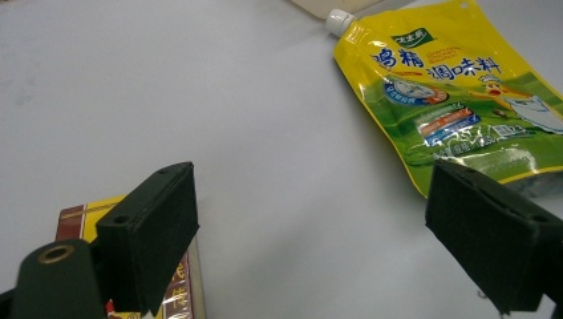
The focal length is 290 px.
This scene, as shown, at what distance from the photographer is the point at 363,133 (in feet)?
0.65

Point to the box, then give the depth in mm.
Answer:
(179, 293), 120 mm

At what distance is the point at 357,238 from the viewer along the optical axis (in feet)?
0.51

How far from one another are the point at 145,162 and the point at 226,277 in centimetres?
9.4

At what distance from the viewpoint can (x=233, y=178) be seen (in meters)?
0.18

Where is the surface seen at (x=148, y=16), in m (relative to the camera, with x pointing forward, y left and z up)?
(0.295, 0.138, 0.148)

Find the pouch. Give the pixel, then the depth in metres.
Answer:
(458, 93), 0.188 metres

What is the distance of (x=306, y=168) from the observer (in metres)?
0.18

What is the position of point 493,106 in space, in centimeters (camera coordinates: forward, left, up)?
(17.4, -12.9, 3.2)

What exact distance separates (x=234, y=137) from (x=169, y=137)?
1.79 inches

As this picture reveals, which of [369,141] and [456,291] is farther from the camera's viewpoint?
[369,141]

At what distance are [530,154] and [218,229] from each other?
16.9 cm

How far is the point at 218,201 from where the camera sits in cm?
17.1

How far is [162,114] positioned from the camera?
0.700ft

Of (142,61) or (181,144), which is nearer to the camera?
(181,144)

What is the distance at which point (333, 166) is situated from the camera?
0.18 meters

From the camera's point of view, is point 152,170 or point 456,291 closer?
point 456,291

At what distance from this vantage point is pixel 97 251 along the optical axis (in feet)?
0.21

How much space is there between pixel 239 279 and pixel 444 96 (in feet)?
0.54
